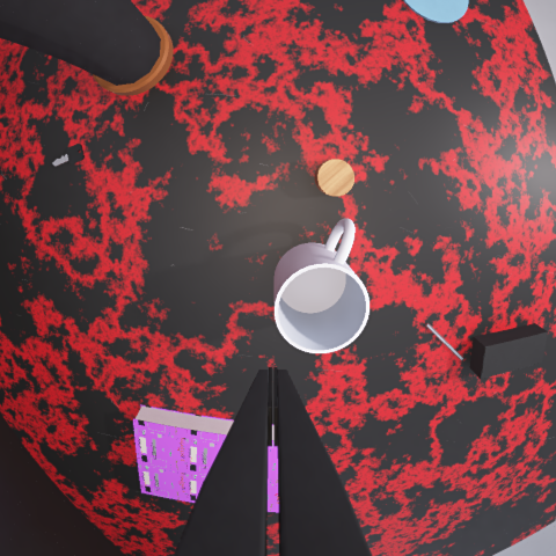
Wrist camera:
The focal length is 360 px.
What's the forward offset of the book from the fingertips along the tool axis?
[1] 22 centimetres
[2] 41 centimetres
1
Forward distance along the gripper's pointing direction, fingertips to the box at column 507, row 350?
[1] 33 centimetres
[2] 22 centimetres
2
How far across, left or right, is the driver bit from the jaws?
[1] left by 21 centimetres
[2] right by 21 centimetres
2
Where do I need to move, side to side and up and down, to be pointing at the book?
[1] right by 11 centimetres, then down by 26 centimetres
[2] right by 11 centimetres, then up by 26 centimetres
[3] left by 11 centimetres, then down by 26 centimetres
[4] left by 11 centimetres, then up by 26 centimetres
3
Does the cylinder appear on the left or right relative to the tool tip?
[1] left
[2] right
2
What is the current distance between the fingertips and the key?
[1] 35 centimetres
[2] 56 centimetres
1
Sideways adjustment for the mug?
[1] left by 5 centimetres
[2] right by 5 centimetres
2
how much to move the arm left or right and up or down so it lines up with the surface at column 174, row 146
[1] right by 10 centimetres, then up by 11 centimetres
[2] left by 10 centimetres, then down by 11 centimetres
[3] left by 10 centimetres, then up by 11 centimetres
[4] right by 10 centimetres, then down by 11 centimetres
3
